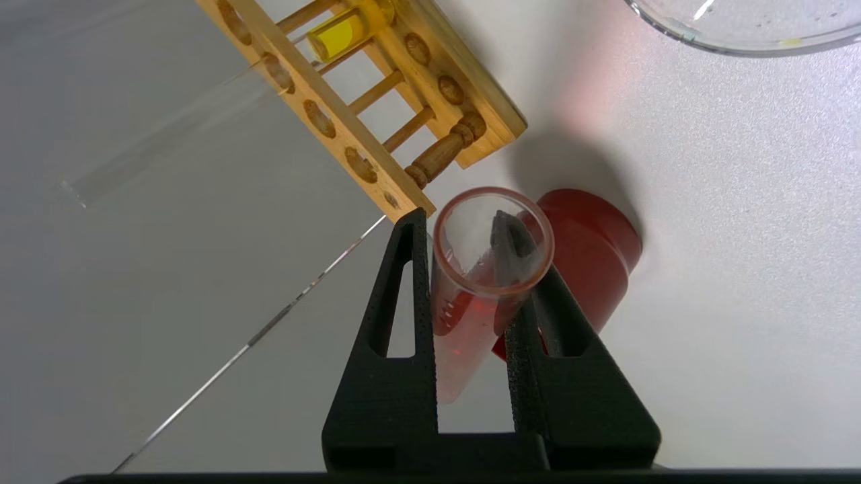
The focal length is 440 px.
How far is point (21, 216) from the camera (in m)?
0.332
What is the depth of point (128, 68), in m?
0.365
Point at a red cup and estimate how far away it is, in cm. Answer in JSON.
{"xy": [599, 244], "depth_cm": 23.3}
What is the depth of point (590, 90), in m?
0.205
